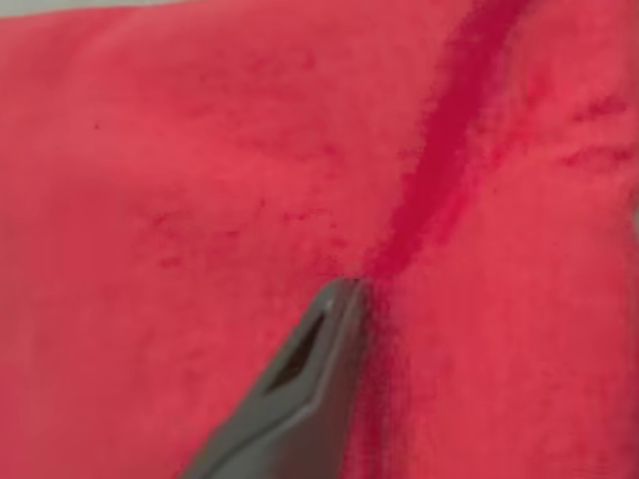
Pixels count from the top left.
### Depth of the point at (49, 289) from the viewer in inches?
5.1 in

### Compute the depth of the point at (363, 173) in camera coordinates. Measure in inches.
4.3 in

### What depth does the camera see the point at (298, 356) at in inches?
3.8 in

